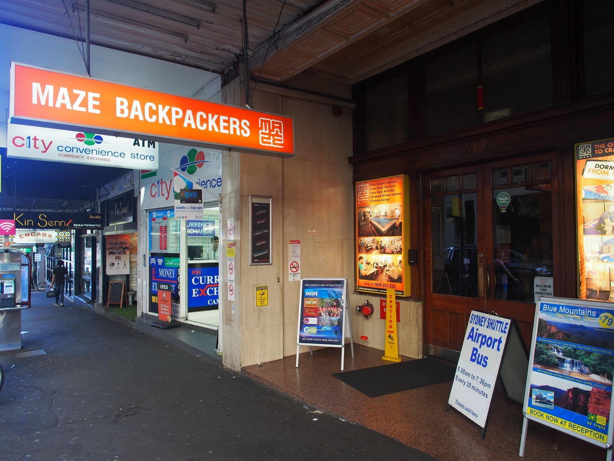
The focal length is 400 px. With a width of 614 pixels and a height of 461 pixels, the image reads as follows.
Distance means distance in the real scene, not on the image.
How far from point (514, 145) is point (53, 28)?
6.11 m

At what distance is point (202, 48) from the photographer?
5941 millimetres

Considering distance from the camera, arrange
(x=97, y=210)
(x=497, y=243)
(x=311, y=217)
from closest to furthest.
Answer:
(x=497, y=243) → (x=311, y=217) → (x=97, y=210)

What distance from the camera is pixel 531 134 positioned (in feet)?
16.6

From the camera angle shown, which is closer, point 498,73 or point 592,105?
point 592,105

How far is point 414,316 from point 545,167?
280 cm

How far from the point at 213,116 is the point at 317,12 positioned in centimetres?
187

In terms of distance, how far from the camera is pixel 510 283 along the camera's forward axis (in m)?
5.34

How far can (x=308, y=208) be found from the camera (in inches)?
273

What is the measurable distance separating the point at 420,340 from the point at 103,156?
5855 millimetres

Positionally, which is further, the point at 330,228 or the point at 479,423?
the point at 330,228

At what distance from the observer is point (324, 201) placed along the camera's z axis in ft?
23.4

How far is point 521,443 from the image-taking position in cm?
347

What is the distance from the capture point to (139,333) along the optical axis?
952cm

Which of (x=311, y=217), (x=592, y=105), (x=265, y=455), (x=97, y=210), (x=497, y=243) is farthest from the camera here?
(x=97, y=210)

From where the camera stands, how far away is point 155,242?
1029cm

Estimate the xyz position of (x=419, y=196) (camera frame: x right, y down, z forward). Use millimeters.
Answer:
(1797, -541, 6445)

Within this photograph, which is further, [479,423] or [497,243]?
[497,243]

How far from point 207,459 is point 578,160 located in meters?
5.09

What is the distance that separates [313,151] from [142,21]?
320 centimetres

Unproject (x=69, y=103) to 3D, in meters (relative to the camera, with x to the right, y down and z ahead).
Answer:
(-2.07, -1.10, 3.50)

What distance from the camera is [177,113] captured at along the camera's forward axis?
13.2 ft

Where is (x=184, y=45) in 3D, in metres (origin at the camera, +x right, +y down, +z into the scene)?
(-1.77, -2.68, 5.82)
